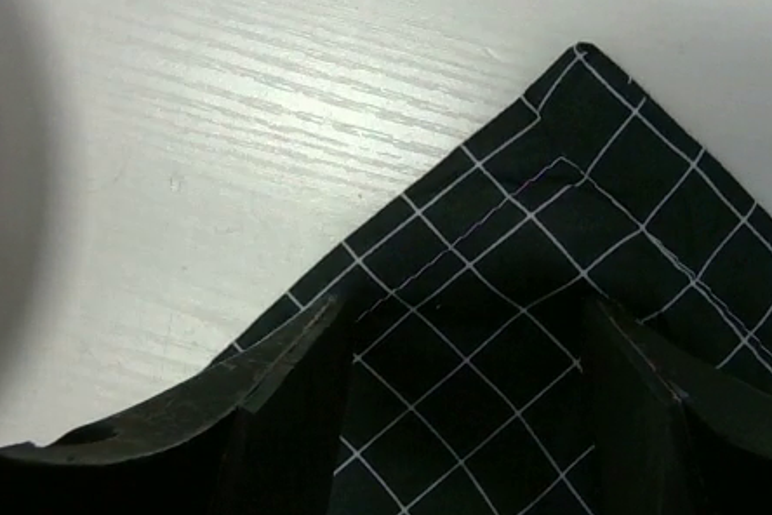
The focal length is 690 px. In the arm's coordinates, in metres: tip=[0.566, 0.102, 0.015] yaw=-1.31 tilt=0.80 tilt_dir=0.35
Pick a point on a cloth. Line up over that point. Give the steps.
Cloth: at (644, 251)
Spot straight below the gripper: (464, 308)
Gap right in the image ~ 0.039 m
Gap up in the image ~ 0.012 m
Image right, in the arm's axes = (cos(yaw), sin(yaw)) = (cos(-1.31), sin(-1.31)) = (0.258, -0.966)
Image up, in the arm's axes = (-sin(yaw), cos(yaw)) = (0.966, 0.258)
Move = gap right * image right + gap up * image up = 0.039 * (0.258, -0.966) + 0.012 * (0.966, 0.258) = (0.022, -0.035) m
Target = tip + move = (0.566, 0.102) + (0.022, -0.035) = (0.588, 0.067) m
Length of the move = sqrt(0.022**2 + (-0.035)**2) = 0.041 m
Lined up before moving (within 0.02 m)? 0.041 >= 0.02, so no
